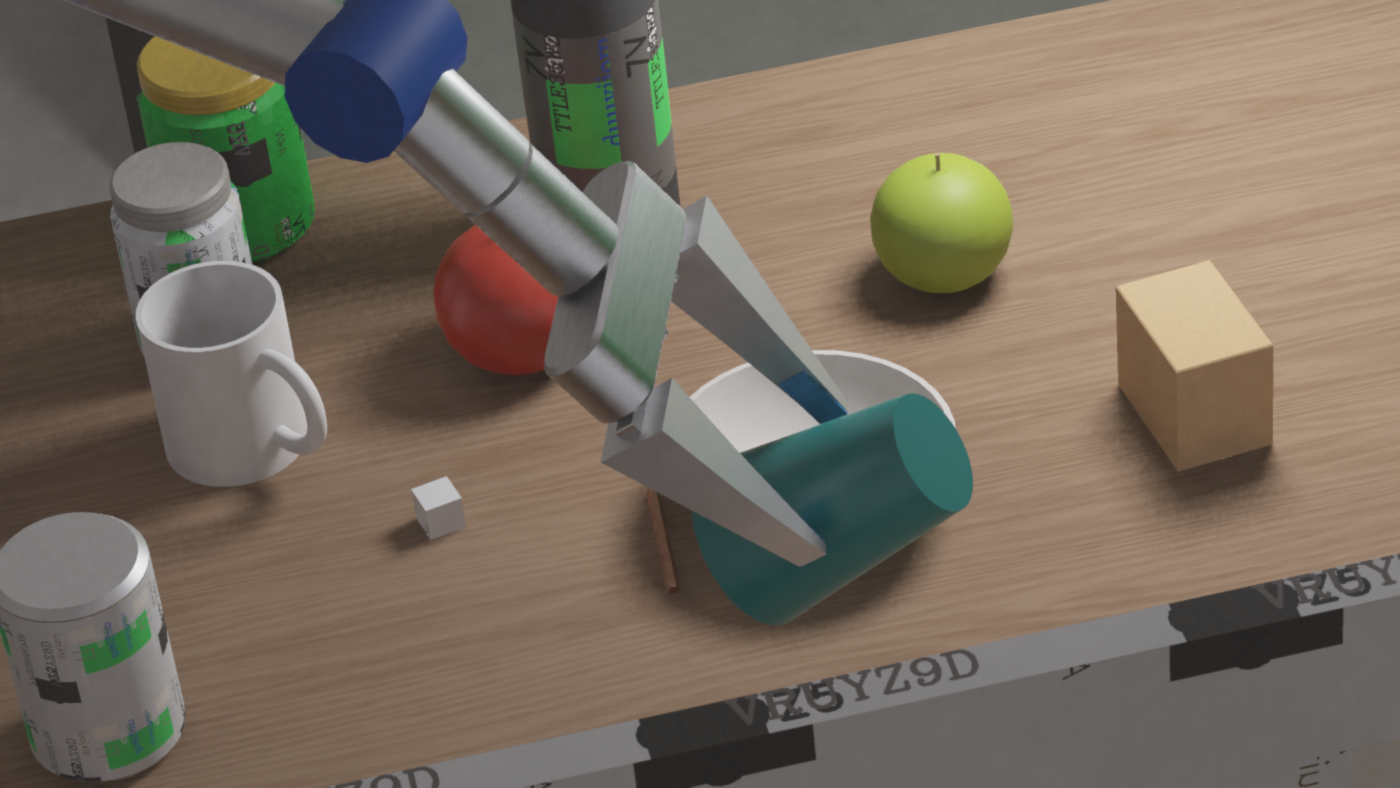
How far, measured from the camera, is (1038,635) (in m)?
1.358

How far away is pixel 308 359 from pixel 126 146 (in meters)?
1.721

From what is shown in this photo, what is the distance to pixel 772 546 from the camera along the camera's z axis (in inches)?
67.86

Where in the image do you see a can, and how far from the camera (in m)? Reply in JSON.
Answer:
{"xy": [89, 647], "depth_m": 1.811}

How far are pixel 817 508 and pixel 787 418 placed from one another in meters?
0.274

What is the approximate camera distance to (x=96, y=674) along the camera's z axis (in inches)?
71.70

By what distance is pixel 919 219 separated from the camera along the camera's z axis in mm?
2056

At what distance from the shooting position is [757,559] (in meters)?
1.757

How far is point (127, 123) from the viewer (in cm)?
380.6

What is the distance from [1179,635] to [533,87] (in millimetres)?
808

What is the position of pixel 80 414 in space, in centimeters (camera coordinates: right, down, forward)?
(-32.2, 1.1, 208.3)

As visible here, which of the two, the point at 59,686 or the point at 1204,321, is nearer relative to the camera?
the point at 59,686

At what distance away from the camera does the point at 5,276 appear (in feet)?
7.160

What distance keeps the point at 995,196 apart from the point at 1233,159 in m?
0.172

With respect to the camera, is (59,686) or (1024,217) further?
(1024,217)

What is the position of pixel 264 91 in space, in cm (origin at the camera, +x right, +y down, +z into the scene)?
(-23.0, -16.0, 211.5)

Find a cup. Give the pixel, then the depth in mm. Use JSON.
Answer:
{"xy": [846, 500], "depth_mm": 1734}

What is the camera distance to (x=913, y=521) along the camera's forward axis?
1.735 m

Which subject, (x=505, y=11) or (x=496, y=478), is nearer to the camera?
(x=496, y=478)
